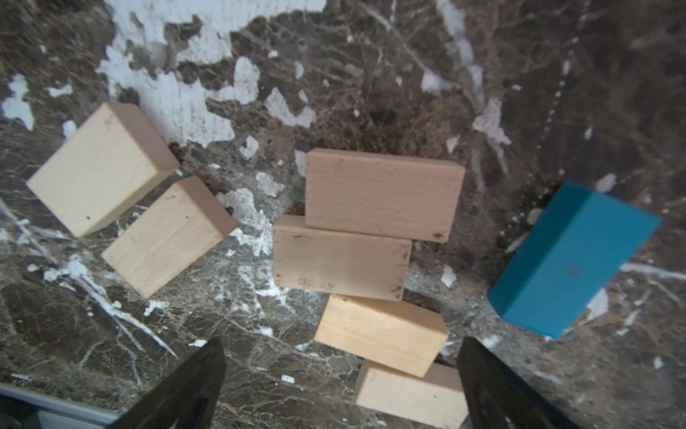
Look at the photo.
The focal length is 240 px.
far object pixel [225, 343] vs pixel [414, 175] ... pixel [225, 343]
distance from camera to the teal rectangular block at [572, 256] ... 10 centimetres
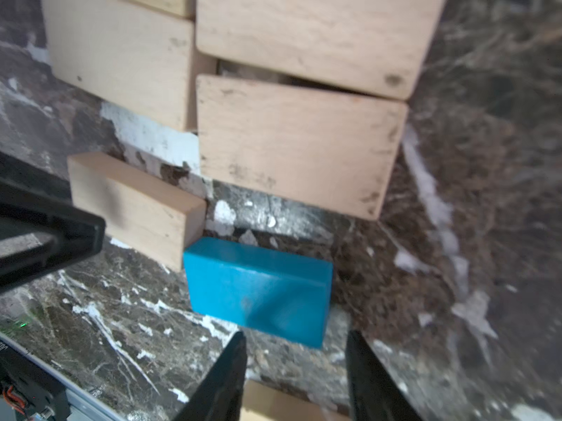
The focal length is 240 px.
far object pixel [487, 95] vs the teal rectangular block at [257, 291] ... the teal rectangular block at [257, 291]
distance from camera to pixel [528, 394] ... 8 centimetres
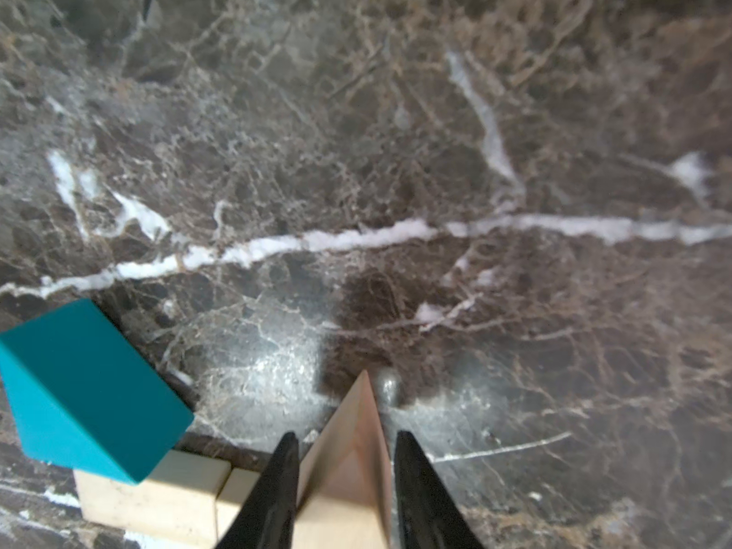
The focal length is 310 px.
far object pixel [579, 190] vs pixel [218, 391] ... pixel [218, 391]
distance from camera to pixel [654, 444] ... 11 centimetres
